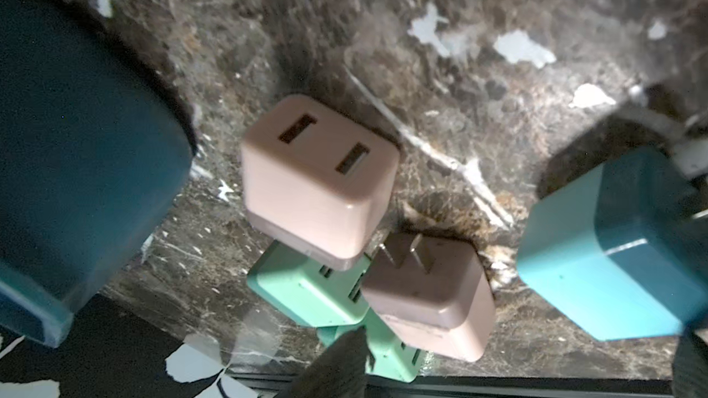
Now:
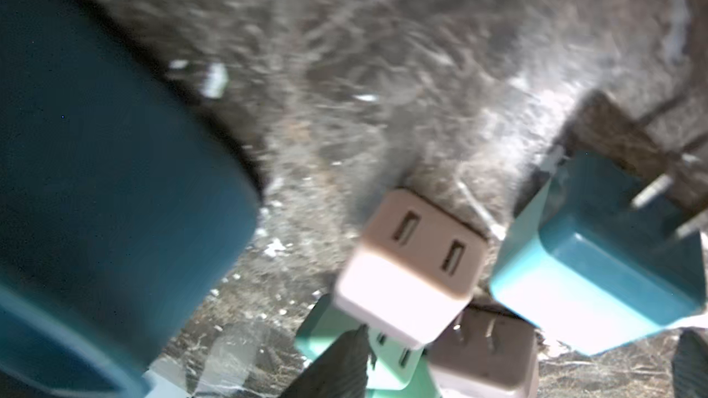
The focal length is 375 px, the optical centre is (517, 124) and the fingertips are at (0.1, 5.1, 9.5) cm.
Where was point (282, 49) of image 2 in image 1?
out of view
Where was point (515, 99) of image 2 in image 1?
out of view
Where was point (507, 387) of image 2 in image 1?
[438, 304]
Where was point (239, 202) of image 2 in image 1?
[166, 138]
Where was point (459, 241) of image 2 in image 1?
[363, 145]
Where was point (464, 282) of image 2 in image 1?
[366, 186]
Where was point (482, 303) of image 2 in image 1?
[421, 227]
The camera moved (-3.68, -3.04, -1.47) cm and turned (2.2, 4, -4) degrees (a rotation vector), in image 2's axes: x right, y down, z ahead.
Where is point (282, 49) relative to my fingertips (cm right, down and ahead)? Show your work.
Same point in image 1: out of view, so can't triangulate
Depth by eye ≈ 11.1 cm
Right of the camera = (x - centre x) · depth / focal length = (282 - 517) · 11.1 / 375 = -7.0 cm
Down from the camera = (y - centre y) · depth / focal length = (49 - 124) · 11.1 / 375 = -2.2 cm
From the fingertips = (right, down, depth) - fingertips = (-7.0, -2.2, 11.1) - (0.1, 5.1, 9.5) = (-7.1, -7.3, 1.6) cm
Between the fingers? no
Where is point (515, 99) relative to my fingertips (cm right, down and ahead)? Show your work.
Same point in image 1: out of view, so can't triangulate
Depth by eye ≈ 9.9 cm
Right of the camera = (x - centre x) · depth / focal length = (515 - 517) · 9.9 / 375 = -0.1 cm
Down from the camera = (y - centre y) · depth / focal length = (99 - 124) · 9.9 / 375 = -0.7 cm
From the fingertips = (right, down, depth) - fingertips = (-0.1, -0.7, 9.9) - (0.1, 5.1, 9.5) = (-0.2, -5.8, 0.4) cm
Between the fingers? no
